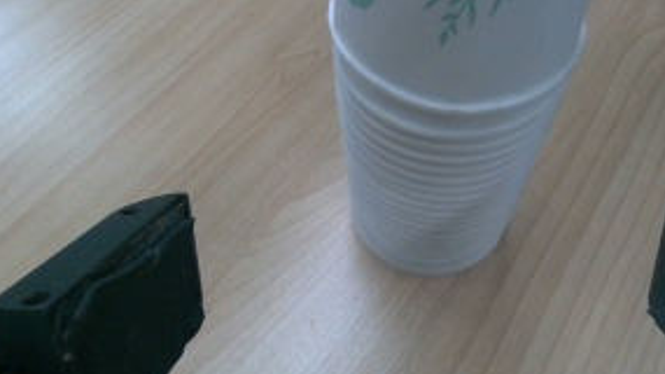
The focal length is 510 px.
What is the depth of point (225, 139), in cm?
25.7
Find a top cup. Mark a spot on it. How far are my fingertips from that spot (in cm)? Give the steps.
Where the fingertips would meet: at (437, 255), depth ≈ 11.4 cm
Top cup: at (458, 12), depth ≈ 10.9 cm
Forward = object depth - fingertip depth = 10.9 - 11.4 = -0.5 cm
Right of the fingertips ≈ 0.4 cm
Down from the fingertips ≈ -5.3 cm
Straight-line distance = √(forward² + right² + down²) = √((-0.5)² + 0.4² + (-5.3)²) = 5.3 cm
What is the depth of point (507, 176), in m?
0.17
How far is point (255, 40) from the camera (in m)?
0.29
